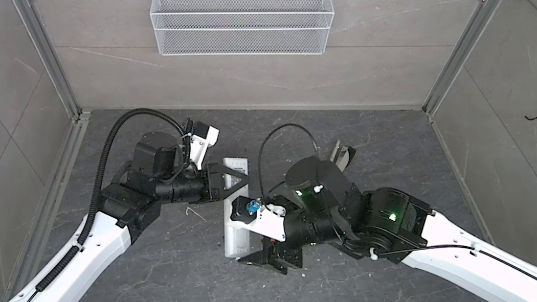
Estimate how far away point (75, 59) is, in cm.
111.5
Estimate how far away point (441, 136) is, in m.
1.223
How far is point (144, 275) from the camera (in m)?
0.885
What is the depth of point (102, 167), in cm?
55.5
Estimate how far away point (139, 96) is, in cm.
123.0
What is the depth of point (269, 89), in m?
1.203
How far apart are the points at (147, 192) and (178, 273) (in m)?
0.389
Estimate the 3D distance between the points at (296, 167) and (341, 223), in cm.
9.4
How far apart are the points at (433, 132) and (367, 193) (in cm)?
87.0
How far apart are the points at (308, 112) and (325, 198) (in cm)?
77.4
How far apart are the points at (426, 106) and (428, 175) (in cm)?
29.6
